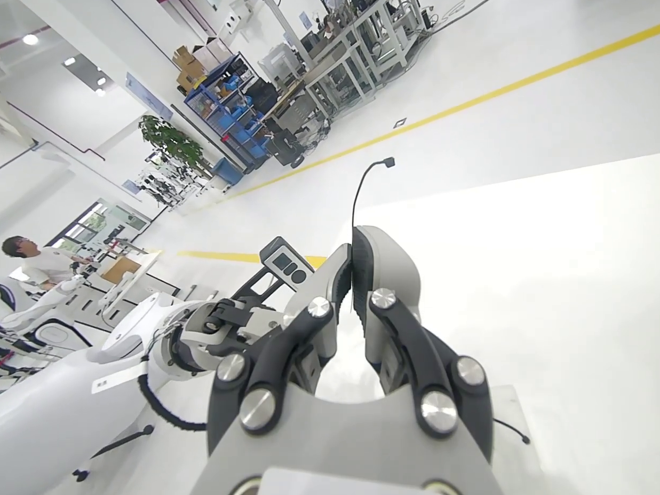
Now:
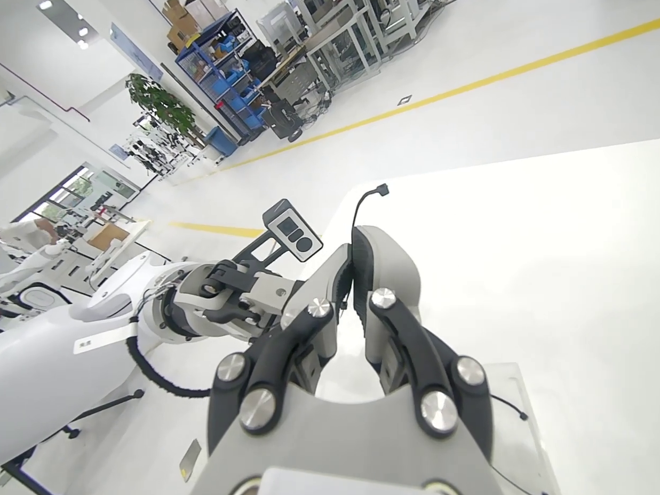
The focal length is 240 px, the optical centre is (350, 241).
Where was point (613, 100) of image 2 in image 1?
[602, 110]
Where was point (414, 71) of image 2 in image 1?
[407, 96]
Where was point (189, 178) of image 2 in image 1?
[197, 207]
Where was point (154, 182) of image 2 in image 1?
[164, 213]
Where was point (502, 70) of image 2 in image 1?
[491, 89]
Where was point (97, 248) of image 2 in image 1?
[110, 282]
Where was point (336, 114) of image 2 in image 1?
[335, 139]
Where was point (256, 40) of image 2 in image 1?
[258, 78]
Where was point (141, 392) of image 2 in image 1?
[151, 427]
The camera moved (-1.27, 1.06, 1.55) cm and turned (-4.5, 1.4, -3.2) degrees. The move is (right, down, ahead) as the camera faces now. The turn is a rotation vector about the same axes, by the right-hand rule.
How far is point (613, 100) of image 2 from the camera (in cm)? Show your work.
Match in image 1: (602, 110)
Lens distortion: small
Without the rotation = (602, 110) rotated by (4.5, -1.4, 3.2) degrees = (608, 103)
Disparity in x = 608 - 613 = -5 px, too small to triangulate
Depth by eye ≈ 117.8 cm
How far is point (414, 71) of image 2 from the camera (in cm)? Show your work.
Match in image 1: (407, 96)
Lens distortion: small
Without the rotation = (407, 96) rotated by (4.5, -1.4, 3.2) degrees = (413, 73)
Disparity in y = 73 - 71 = 2 px, too small to triangulate
Depth by eye ≈ 261.7 cm
